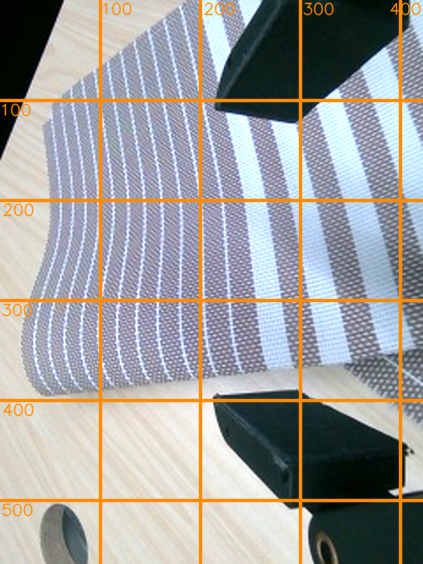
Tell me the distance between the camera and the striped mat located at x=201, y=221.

Estimated at 21.0 cm.

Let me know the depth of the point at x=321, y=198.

Estimated at 17.5 cm.

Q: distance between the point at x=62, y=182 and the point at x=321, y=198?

They're about 19.6 cm apart.

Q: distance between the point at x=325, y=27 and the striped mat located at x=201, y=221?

The distance is about 14.0 cm.

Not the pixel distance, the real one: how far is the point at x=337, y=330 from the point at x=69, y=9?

I'd say 31.6 cm.

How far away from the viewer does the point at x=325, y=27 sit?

Roughly 7.3 cm.

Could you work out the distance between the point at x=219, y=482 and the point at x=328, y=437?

Around 13.9 cm.

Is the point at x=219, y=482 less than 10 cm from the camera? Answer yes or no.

No.

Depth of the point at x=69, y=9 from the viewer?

It's 29.8 cm away.

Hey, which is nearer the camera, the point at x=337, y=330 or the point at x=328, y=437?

It's the point at x=328, y=437.

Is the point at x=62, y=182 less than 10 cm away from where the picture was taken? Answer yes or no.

No.

